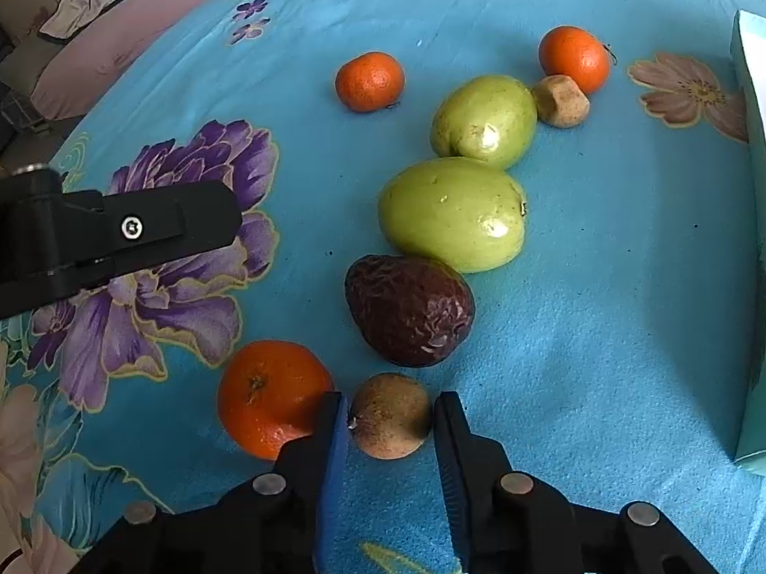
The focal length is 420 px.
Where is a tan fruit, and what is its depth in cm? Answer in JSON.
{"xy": [559, 99], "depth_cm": 15.3}
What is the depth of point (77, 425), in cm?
16.2
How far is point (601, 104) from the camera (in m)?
0.17
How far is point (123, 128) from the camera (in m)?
0.29
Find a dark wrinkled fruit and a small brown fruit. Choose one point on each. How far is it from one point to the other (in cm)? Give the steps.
Dark wrinkled fruit: at (409, 310), depth ≈ 11.9 cm
Small brown fruit: at (392, 424), depth ≈ 11.5 cm
Offset across the image ≈ 3.2 cm
Depth offset = 11.9 - 11.5 = 0.4 cm
Distance = √(offset across the image² + depth offset²) = √(3.2² + 0.4²) = 3.2 cm
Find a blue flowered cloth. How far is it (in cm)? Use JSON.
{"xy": [596, 305], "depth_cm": 12.5}
